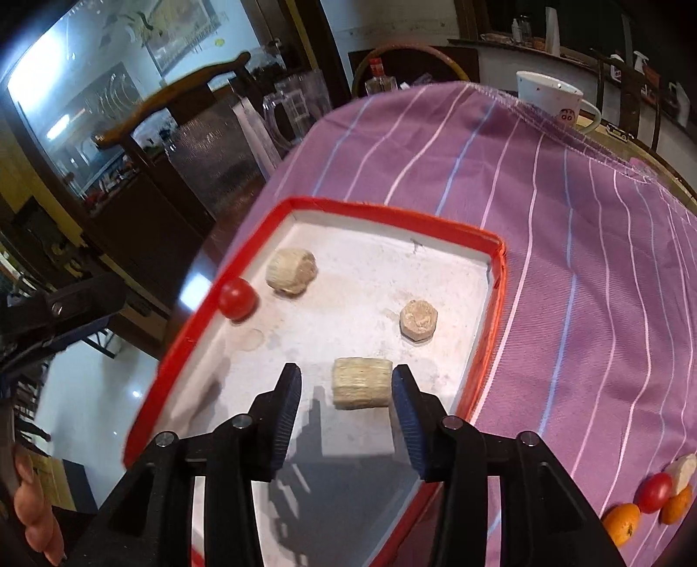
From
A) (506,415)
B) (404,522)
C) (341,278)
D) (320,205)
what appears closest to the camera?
(404,522)

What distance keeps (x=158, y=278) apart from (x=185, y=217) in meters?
0.606

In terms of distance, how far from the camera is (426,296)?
0.595ft

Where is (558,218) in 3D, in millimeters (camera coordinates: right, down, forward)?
(199, -76, 180)

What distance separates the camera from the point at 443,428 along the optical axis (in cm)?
7.3

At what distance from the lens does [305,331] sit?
192 mm

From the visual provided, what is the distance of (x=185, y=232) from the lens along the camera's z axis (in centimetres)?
90.3

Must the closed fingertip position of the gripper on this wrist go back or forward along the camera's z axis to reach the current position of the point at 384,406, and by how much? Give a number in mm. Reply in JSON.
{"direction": "forward", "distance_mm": 19}

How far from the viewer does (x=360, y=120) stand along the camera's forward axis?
255 millimetres

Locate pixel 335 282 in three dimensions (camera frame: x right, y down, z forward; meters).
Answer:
(-0.007, -0.014, 0.208)

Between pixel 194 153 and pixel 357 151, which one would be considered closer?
pixel 357 151

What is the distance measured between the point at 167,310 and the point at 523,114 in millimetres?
1333

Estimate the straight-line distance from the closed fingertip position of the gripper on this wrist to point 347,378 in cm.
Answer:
1.4

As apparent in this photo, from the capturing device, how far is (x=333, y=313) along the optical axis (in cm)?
19.4

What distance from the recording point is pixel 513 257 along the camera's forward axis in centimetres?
17.3

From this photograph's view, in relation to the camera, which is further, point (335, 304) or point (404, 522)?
point (335, 304)

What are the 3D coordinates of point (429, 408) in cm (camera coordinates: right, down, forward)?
(3.0, 3.8, 8.6)

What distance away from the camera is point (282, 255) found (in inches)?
7.72

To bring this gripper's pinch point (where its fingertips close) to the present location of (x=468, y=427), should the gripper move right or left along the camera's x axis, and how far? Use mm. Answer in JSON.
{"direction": "right", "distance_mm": 39}

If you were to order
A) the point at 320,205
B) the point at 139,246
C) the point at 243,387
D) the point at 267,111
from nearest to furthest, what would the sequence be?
the point at 243,387, the point at 320,205, the point at 267,111, the point at 139,246

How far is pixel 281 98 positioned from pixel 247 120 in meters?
0.143

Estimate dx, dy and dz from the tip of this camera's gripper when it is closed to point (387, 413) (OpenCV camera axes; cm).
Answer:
(2.5, 3.0, 1.8)

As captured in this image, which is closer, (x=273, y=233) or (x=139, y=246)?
(x=273, y=233)

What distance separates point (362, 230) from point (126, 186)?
0.939m

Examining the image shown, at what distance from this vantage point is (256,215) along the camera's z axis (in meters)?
0.275

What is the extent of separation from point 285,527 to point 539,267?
0.252 metres

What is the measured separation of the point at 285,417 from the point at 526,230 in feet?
0.719
